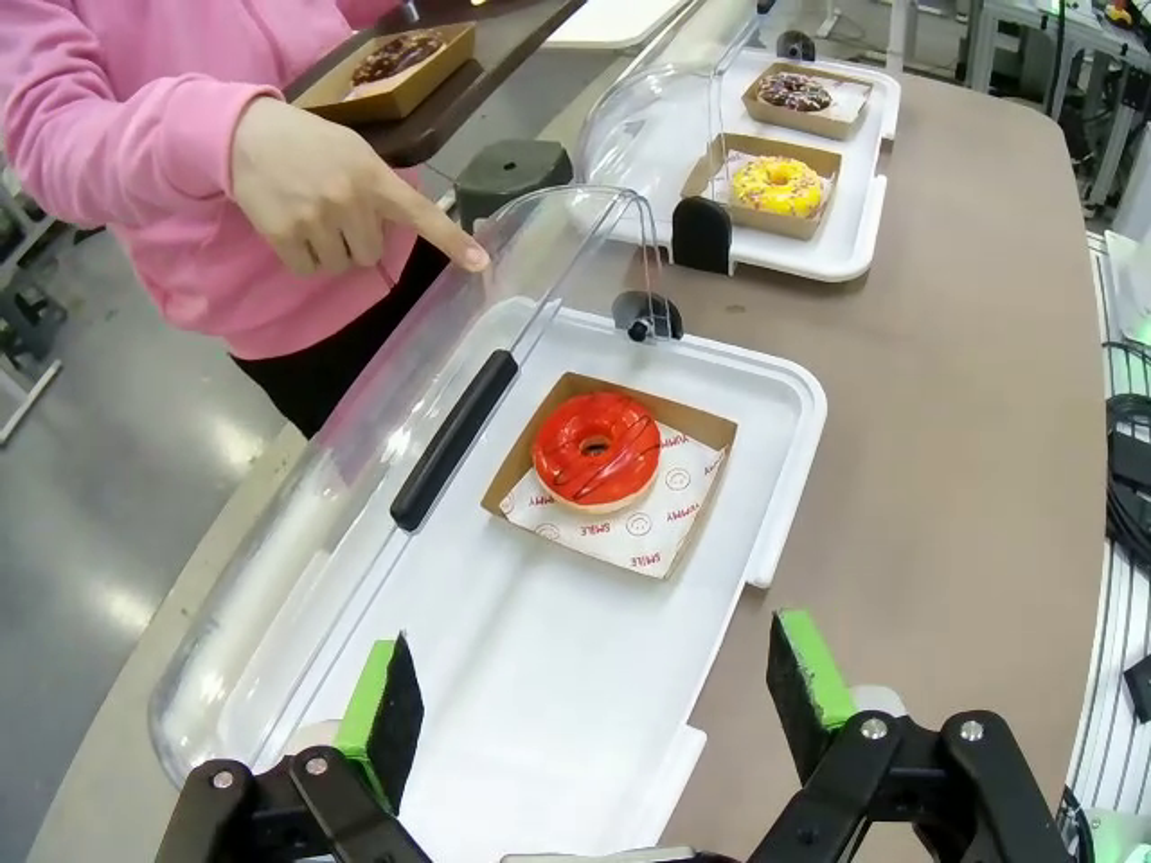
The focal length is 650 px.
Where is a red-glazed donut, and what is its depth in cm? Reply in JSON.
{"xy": [597, 448], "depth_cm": 47.5}
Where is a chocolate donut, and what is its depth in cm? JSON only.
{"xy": [409, 49], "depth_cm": 45.6}
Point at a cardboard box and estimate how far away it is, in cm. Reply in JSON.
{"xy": [820, 160], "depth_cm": 62.3}
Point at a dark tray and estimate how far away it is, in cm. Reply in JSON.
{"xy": [513, 27], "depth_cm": 48.5}
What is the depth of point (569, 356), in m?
0.55
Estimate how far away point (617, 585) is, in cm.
43.0
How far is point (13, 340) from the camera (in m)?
2.33
